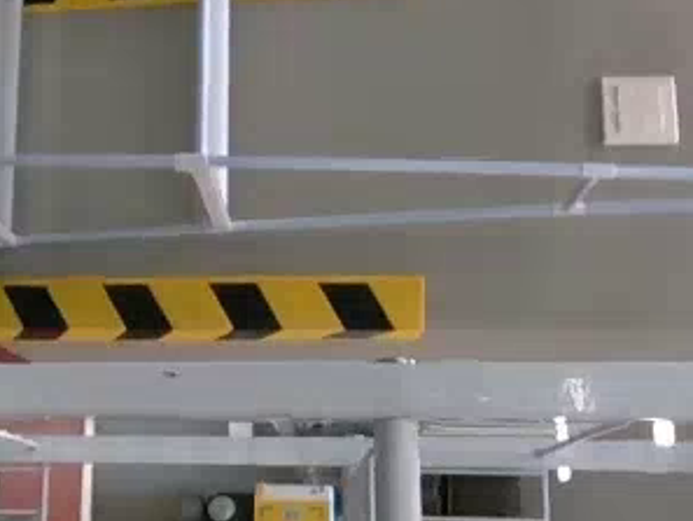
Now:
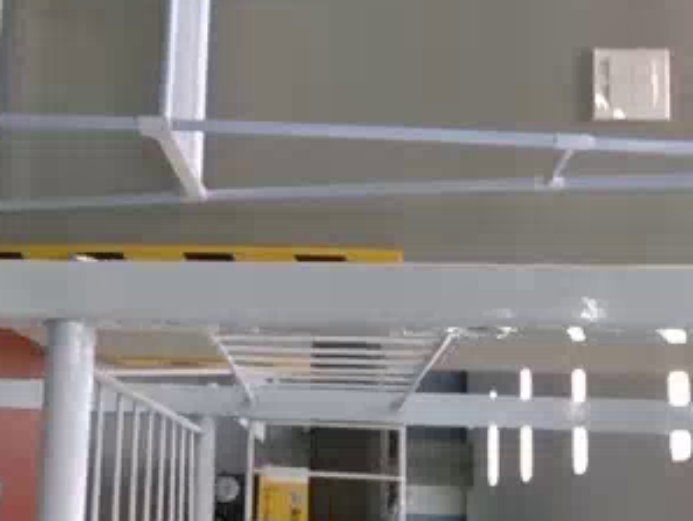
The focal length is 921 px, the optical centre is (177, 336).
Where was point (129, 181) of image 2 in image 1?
[149, 211]
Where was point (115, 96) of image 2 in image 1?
[134, 130]
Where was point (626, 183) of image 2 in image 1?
[632, 210]
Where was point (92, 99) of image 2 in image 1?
[111, 132]
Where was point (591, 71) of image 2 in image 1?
[600, 98]
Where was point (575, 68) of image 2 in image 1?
[583, 96]
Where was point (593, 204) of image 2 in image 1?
[601, 230]
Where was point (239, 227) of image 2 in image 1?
[259, 256]
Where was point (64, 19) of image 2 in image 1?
[83, 56]
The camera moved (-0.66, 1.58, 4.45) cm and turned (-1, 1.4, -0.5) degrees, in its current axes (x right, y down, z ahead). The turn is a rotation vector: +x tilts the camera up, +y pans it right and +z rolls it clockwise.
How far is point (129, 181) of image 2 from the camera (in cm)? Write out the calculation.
Same point in image 1: (149, 211)
Lens distortion: small
With the camera's turn undone = (149, 211) rotated by (1, -1.4, 0.5) degrees = (128, 194)
Parallax in y = 194 - 181 = 13 px
Pixels from centre = 194 - 336 = -142 px
Depth = (focal length * move down - pixels from centre * move ahead) / parallax = (921 * 1.58 - (-142) * 4.45) / 13 = (1455.18 - (-631.9)) / 13 = 2087.08 / 13 = 160.5 cm
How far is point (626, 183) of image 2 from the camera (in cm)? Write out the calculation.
Same point in image 1: (632, 210)
Lens distortion: small
With the camera's turn undone = (632, 210) rotated by (1, -1.4, 0.5) degrees = (607, 199)
Parallax in x = 607 - 626 = -19 px
Pixels from centre = 607 - 177 = 430 px
Depth = (focal length * move right - pixels from centre * move ahead) / parallax = (921 * (-0.66) - 430 * 4.45) / (-19) = (-607.86 - 1913.5) / (-19) = -2521.36 / (-19) = 132.7 cm
